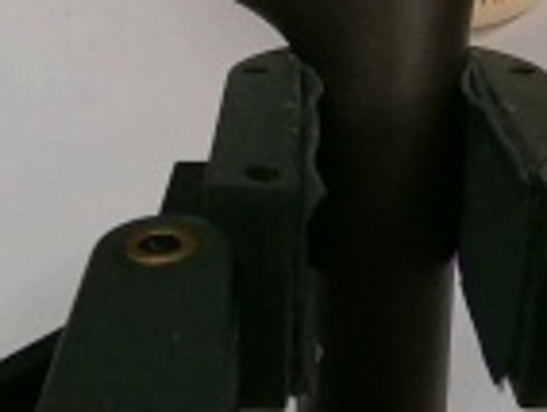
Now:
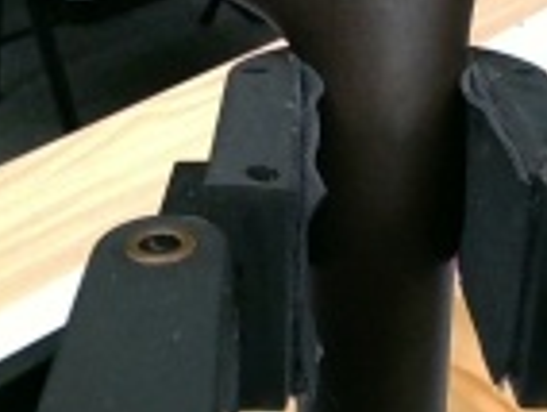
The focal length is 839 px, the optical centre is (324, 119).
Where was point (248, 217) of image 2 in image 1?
on the gripper
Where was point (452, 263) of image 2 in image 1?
on the gripper
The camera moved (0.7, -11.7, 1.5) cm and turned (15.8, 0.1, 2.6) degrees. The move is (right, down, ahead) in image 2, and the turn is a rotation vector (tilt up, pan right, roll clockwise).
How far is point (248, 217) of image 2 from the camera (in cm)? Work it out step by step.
In image 1: it moves with the camera, so can't triangulate
Depth ≈ 7.8 cm
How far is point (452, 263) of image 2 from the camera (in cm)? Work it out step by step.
In image 1: it moves with the camera, so can't triangulate
Depth ≈ 10.8 cm
